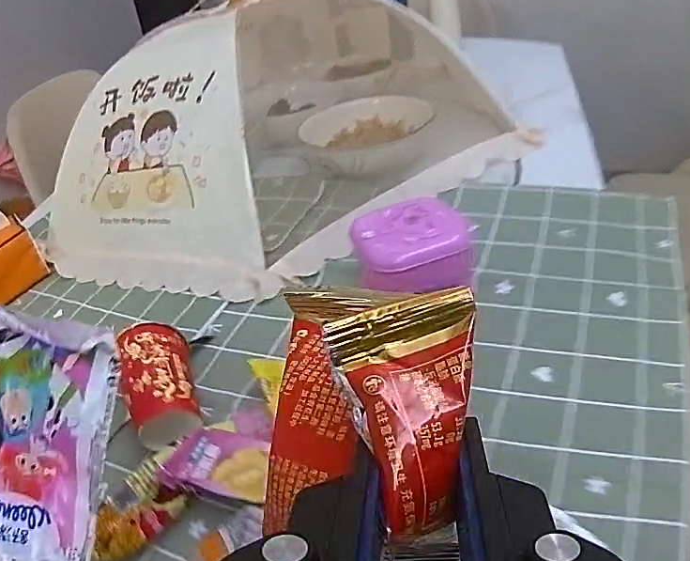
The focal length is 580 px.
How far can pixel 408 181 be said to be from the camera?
65.2cm

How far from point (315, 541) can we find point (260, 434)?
13.06 inches

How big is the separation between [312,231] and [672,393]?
0.39 meters

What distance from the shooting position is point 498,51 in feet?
3.61

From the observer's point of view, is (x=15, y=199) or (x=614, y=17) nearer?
(x=614, y=17)

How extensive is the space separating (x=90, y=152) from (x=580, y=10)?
5.627 ft

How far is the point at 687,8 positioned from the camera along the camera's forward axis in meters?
1.58

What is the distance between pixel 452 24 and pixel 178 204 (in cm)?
75.6

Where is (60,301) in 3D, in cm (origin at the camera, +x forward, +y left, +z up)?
(63.2, 34.0, -2.2)

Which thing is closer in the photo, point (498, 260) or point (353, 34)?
point (498, 260)

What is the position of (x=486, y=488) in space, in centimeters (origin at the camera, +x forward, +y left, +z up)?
(9.1, -2.3, -3.5)

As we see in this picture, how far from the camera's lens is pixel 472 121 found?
716mm

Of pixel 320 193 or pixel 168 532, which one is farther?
pixel 320 193

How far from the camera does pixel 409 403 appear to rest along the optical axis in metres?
0.11

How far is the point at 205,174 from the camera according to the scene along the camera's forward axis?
587mm

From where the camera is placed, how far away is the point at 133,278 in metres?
0.62

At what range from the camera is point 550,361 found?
1.363 ft

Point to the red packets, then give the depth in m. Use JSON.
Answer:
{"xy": [385, 413], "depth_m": 0.106}
